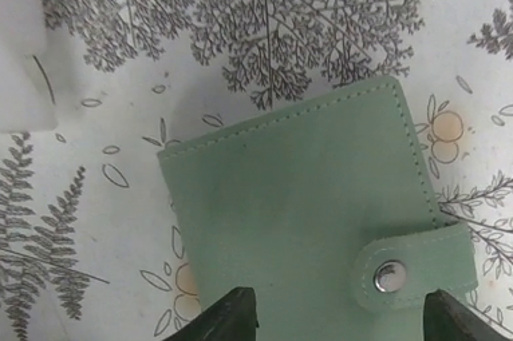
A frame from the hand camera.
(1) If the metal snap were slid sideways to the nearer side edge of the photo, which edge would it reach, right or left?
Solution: right
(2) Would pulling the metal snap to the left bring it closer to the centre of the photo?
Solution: yes
